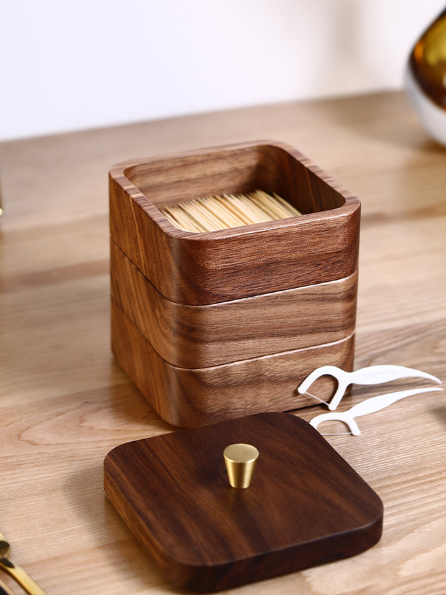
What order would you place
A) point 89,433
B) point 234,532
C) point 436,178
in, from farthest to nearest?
1. point 436,178
2. point 89,433
3. point 234,532

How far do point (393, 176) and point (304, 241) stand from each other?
0.49 meters

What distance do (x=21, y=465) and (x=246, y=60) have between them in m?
0.76

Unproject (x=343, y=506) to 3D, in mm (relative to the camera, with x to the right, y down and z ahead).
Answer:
(67, 116, 493)

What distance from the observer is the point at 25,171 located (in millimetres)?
1017

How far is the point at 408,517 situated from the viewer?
0.52 meters

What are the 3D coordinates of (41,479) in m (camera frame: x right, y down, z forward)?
(-0.11, 0.11, 0.56)

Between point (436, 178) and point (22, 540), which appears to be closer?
point (22, 540)

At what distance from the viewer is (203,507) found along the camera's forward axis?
49 centimetres

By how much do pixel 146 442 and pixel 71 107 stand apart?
0.68 m

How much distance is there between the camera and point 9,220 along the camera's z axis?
0.91 meters

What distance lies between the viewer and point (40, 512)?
1.74 feet

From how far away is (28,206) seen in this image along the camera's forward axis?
938mm

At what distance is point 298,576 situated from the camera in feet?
1.57

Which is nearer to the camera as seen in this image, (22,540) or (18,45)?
(22,540)

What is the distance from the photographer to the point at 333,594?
468mm

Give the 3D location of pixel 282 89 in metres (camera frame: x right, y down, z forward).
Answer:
(0.08, -0.28, 1.22)

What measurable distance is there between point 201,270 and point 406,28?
85cm

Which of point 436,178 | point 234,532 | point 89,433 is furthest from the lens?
point 436,178

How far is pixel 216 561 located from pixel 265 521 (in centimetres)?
4

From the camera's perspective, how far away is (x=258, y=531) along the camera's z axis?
1.56ft

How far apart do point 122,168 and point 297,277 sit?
147 mm
